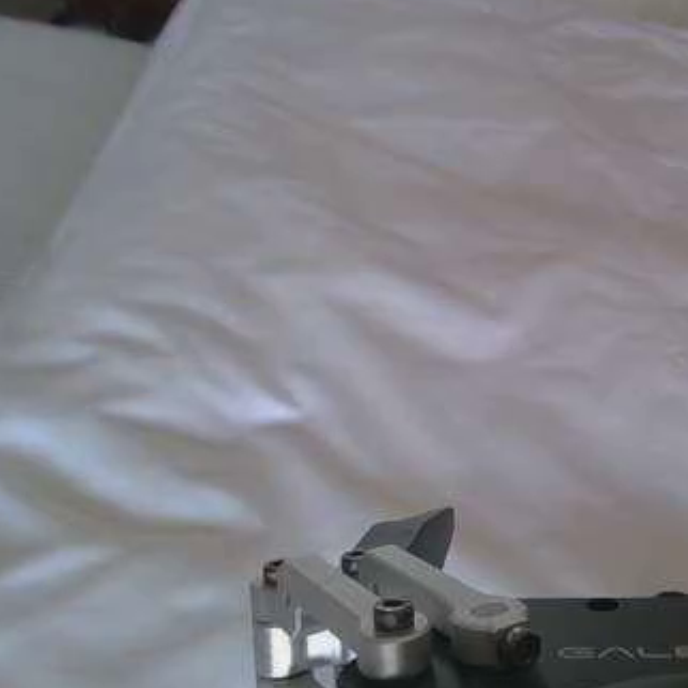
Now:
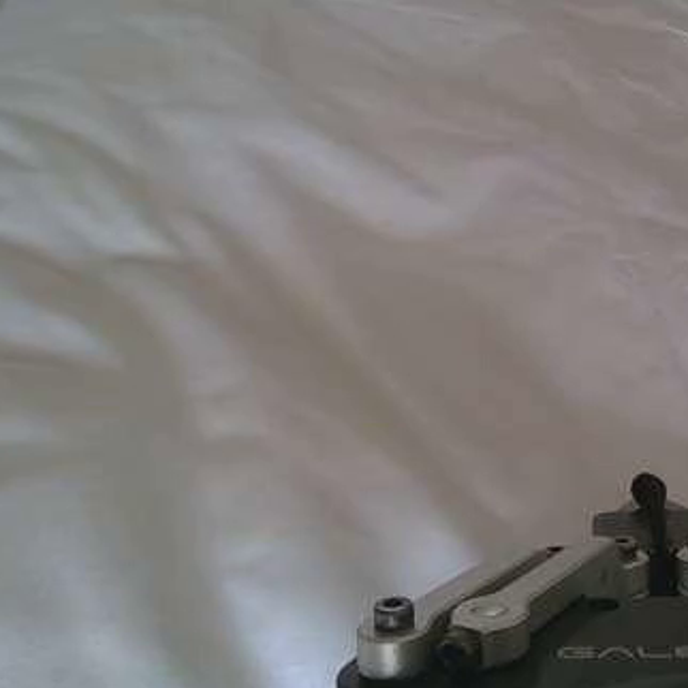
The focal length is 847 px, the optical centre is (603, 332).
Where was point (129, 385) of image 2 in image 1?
[275, 543]
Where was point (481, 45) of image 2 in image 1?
[520, 150]
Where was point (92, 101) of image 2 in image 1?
[201, 278]
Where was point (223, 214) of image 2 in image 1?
[323, 367]
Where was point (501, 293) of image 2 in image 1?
[569, 403]
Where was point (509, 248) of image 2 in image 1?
[571, 357]
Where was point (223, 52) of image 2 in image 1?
[298, 207]
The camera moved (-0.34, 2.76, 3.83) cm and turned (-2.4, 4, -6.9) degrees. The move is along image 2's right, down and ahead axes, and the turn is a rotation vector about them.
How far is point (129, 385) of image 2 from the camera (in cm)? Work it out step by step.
Same point in image 1: (275, 543)
Lens distortion: small
With the camera's turn undone = (275, 543) rotated by (2.4, -4, 6.9) degrees = (187, 466)
Parallax in y = 466 - 385 = 81 px
Pixels from centre = 466 - 332 = 134 px
Depth = (focal length * move down - pixels from centre * move ahead) / parallax = (847 * 2.76 - 134 * 3.83) / 81 = (2337.72 - 513.22) / 81 = 1824.5 / 81 = 22.5 cm
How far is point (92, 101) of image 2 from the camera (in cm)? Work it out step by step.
Same point in image 1: (201, 278)
Lens distortion: small
With the camera's turn undone = (201, 278) rotated by (2.4, -4, 6.9) degrees = (136, 186)
Parallax in y = 186 - 101 = 85 px
Pixels from centre = 186 - 332 = -146 px
Depth = (focal length * move down - pixels from centre * move ahead) / parallax = (847 * 2.76 - (-146) * 3.83) / 85 = (2337.72 - (-559.18)) / 85 = 2896.9 / 85 = 34.1 cm
